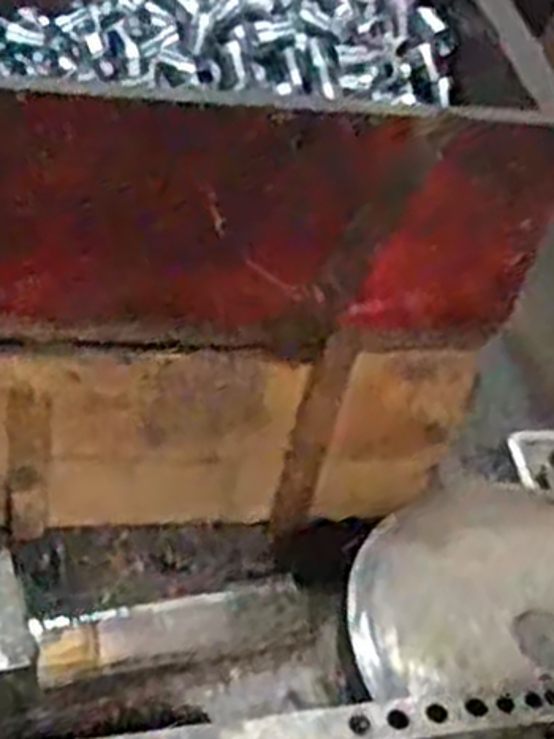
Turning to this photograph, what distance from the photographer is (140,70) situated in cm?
65.8

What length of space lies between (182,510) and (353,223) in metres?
0.245

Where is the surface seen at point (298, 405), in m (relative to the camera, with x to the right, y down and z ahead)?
(0.012, 0.021, 0.697)

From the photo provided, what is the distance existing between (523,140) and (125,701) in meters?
0.334

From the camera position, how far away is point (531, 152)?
0.587 meters

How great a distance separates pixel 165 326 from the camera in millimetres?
650

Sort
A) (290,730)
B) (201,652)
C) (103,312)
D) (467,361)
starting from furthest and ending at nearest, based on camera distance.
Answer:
(467,361)
(103,312)
(201,652)
(290,730)

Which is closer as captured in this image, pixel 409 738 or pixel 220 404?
pixel 409 738

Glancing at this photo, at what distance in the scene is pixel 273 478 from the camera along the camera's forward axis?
0.751 metres

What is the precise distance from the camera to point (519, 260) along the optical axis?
2.135 feet

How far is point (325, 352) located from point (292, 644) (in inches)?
6.66

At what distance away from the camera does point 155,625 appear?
57.1 centimetres

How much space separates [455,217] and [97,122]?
0.191 metres

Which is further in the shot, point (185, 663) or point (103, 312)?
point (103, 312)

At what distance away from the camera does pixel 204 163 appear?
0.586 m

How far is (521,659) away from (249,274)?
0.236 m

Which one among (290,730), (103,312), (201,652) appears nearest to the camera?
(290,730)

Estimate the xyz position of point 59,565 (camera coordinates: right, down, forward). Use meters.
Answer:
(-0.136, 0.123, 0.729)

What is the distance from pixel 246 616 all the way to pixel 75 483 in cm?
17.5

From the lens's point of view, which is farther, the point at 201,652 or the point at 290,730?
the point at 201,652

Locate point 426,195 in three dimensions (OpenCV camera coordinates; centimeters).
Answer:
(7.6, -8.9, 60.1)

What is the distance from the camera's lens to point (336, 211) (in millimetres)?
603

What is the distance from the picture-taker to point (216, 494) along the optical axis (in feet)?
2.470
